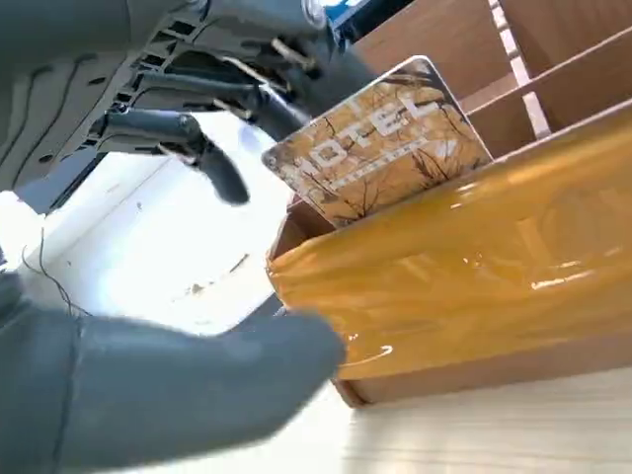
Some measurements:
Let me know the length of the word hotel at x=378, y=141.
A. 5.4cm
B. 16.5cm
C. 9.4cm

A. 5.4cm

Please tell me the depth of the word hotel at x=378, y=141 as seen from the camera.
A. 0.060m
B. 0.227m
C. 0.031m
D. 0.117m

D. 0.117m

